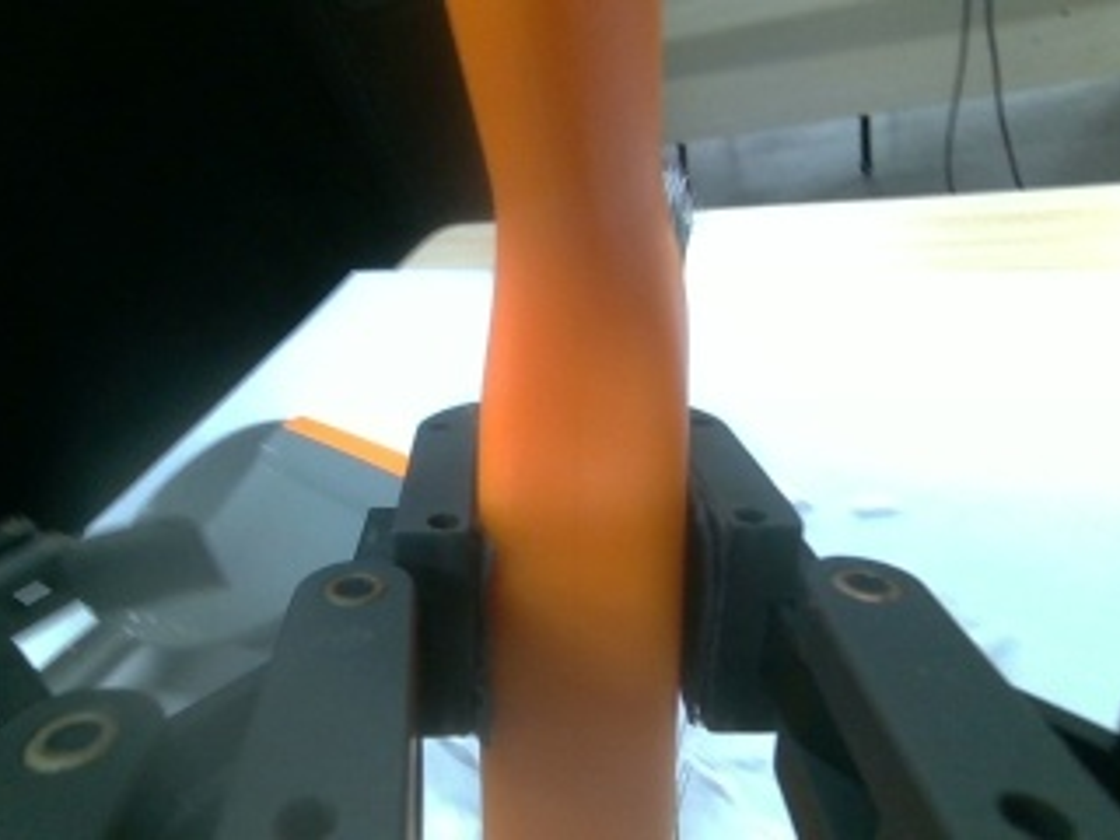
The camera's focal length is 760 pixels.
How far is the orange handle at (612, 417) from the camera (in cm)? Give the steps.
True span ≈ 2.1 cm
Edges: (481, 423), (684, 414)
Span in the image = √((684 - 481)² + (423 - 414)²) = 203 px
Depth = focal length × true span / span in the image = 760 × 2.1 / 203 = 7.9 cm
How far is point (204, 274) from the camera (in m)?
1.020
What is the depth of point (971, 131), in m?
1.251
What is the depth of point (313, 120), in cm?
121.6
